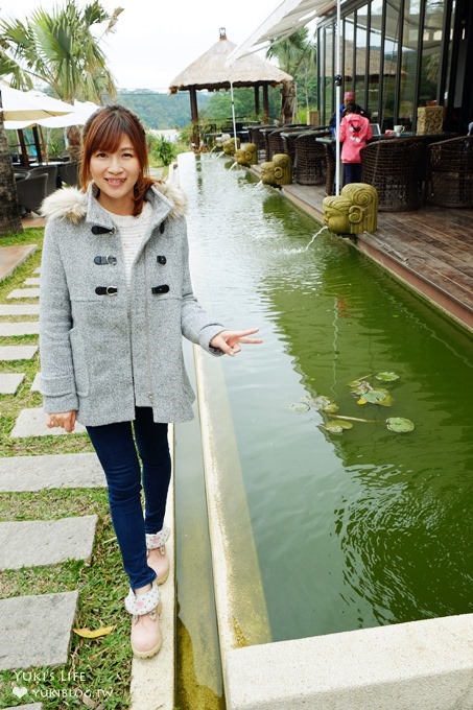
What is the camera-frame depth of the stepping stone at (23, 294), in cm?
569.1
